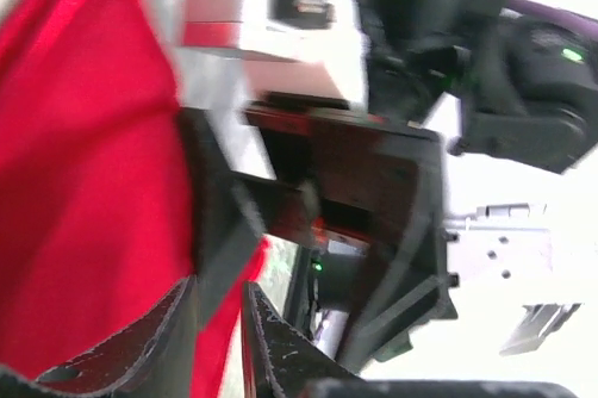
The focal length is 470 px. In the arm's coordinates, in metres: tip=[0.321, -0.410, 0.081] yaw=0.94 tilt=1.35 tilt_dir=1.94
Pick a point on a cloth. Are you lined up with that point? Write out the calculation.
Cloth: pixel (26, 225)
Where the gripper would land if lowered straight down: (64, 285)
Gap right in the picture ~ -0.020 m
Gap up in the picture ~ 0.020 m
Picture right, in the arm's axes = (cos(yaw), sin(yaw)) = (cos(0.94), sin(0.94)) = (0.590, 0.808)
Picture up, in the arm's axes = (-sin(yaw), cos(yaw)) = (-0.808, 0.590)
Move = gap right * picture right + gap up * picture up = -0.020 * (0.590, 0.808) + 0.020 * (-0.808, 0.590) = (-0.028, -0.004) m
Target = tip + move = (0.321, -0.410) + (-0.028, -0.004) = (0.293, -0.414) m
Distance to move = sqrt((-0.028)**2 + (-0.004)**2) = 0.028 m
Lined up (within 0.02 m)? 0.028 >= 0.02, so no
